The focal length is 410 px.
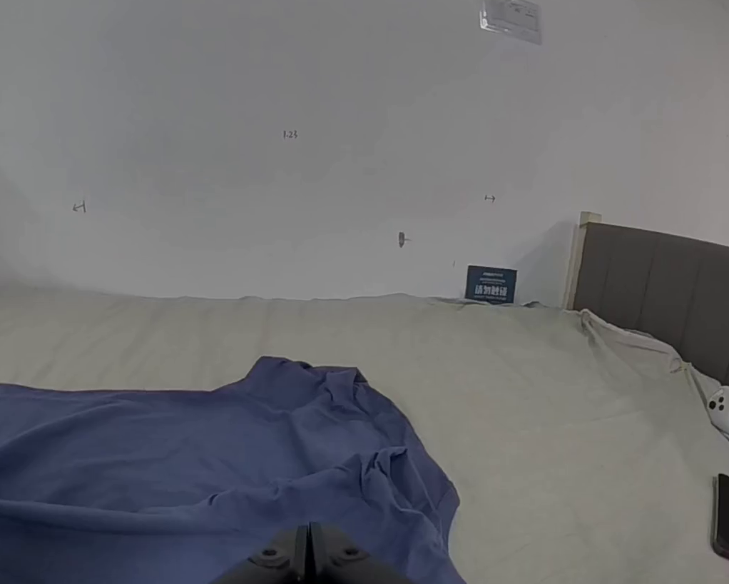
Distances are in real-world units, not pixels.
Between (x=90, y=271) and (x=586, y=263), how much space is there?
5.006ft

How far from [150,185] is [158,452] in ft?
3.06

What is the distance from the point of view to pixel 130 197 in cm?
103.6

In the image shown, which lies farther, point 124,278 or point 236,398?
point 124,278

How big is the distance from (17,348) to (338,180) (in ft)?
2.95

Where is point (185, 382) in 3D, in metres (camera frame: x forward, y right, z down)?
(0.509, -0.244, 0.120)

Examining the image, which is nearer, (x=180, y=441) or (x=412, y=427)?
(x=180, y=441)

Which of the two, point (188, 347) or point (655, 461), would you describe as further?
point (188, 347)

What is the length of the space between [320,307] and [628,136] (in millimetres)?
1281

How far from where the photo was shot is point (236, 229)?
1.11m

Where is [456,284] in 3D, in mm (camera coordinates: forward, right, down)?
(1254, 286, -27)

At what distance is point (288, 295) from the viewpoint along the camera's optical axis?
1.17 meters

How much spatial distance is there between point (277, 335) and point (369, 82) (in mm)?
792

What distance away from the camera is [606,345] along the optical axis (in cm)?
81.6

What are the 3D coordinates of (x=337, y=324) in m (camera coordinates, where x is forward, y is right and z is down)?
(0.851, -0.056, 0.068)

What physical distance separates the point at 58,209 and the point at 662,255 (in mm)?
1673

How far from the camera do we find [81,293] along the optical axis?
0.99m

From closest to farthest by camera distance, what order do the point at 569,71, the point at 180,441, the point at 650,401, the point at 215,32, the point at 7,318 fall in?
the point at 180,441 → the point at 650,401 → the point at 7,318 → the point at 215,32 → the point at 569,71

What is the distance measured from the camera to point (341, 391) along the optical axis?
480mm

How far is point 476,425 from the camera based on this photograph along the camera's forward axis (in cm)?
47.8

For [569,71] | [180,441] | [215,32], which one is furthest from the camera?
[569,71]

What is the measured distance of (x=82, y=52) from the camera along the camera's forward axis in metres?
0.91

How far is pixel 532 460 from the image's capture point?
16.20 inches
